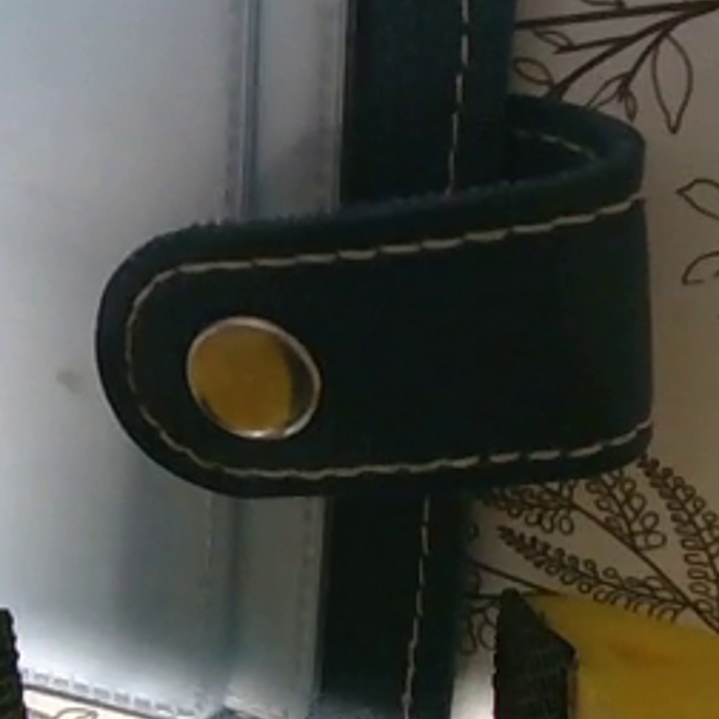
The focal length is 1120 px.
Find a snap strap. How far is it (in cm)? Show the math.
Pixel: (443, 340)
Edge pixels: (101, 315), (645, 285)
Span in the image = sqrt((645 - 101)^2 + (315 - 285)^2) = 545 px
True span ≈ 3.8 cm
Distance = focal length * true span / span in the image = 1120 * 3.8 / 545 = 7.8 cm
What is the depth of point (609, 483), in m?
0.093
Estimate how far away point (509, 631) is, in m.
0.089
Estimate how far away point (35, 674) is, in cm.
11.5
